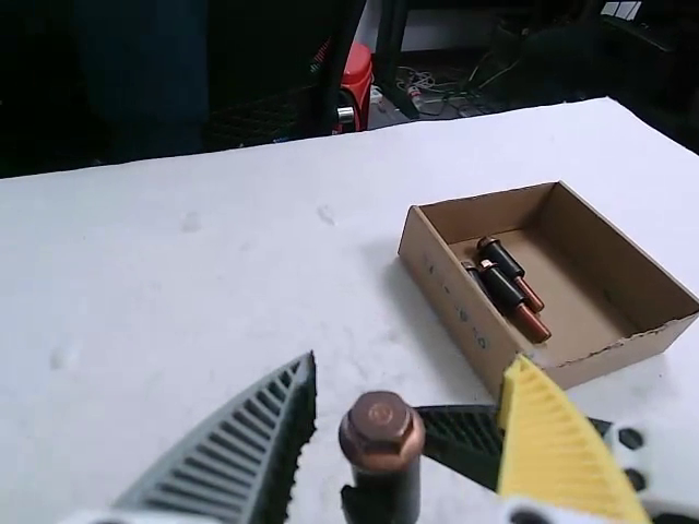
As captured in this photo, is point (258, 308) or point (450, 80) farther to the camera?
point (450, 80)

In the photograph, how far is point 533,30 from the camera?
2.179 meters

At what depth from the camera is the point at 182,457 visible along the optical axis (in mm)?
87

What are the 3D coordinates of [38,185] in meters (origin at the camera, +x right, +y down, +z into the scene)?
(-0.260, -0.065, 0.412)

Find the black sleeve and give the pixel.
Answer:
(382, 505)

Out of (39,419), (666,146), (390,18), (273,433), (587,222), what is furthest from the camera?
(390,18)

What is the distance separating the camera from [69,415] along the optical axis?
275mm

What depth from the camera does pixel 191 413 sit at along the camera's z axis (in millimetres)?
283

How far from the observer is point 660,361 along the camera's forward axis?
13.85 inches

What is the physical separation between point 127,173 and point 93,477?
0.272m

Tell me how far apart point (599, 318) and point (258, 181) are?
304 mm

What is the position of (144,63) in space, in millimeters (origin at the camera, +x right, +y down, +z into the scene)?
(-186, -180, 447)

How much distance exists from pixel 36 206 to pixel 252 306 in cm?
20.2

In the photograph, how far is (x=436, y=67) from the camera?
8.667ft

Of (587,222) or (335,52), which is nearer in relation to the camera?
(587,222)

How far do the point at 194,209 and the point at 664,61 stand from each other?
1464 millimetres

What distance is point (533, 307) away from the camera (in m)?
0.362

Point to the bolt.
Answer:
[379, 429]

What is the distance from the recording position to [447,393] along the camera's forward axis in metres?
0.312
